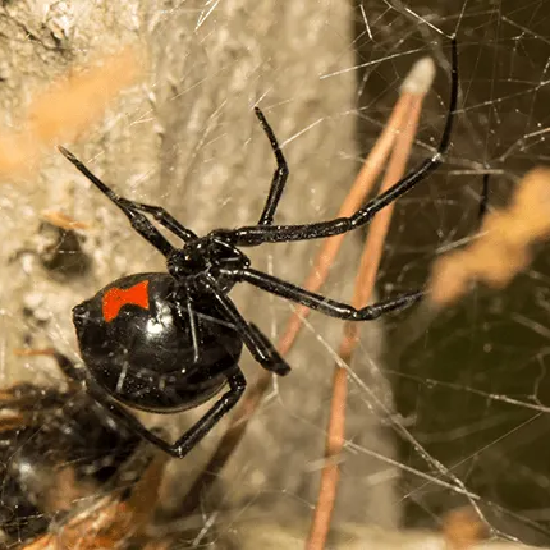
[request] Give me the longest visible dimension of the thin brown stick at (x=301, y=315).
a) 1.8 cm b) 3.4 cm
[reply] b
